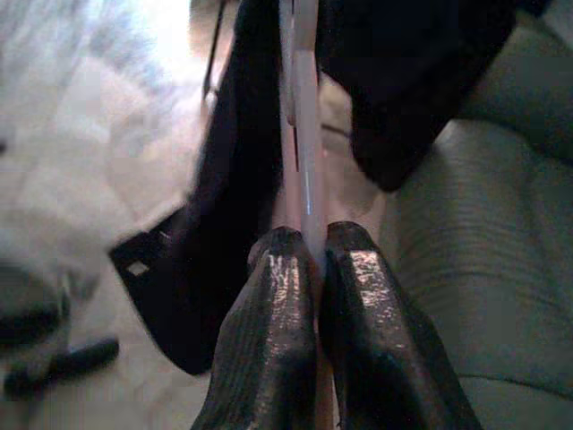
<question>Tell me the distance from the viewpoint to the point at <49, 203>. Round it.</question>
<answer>The point at <49, 203> appears at a camera distance of 86 centimetres.</answer>
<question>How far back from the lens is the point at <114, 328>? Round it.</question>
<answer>The distance between the lens and the point at <114, 328> is 76 centimetres.</answer>
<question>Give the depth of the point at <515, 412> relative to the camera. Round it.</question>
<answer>The point at <515, 412> appears at a camera distance of 42 centimetres.</answer>
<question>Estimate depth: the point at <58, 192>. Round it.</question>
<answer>The point at <58, 192> appears at a camera distance of 88 centimetres.</answer>
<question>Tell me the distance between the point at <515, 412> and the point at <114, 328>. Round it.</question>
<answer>As the crow flies, the point at <515, 412> to the point at <114, 328> is 71 centimetres.</answer>
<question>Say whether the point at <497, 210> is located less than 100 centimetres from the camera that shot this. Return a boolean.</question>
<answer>True</answer>
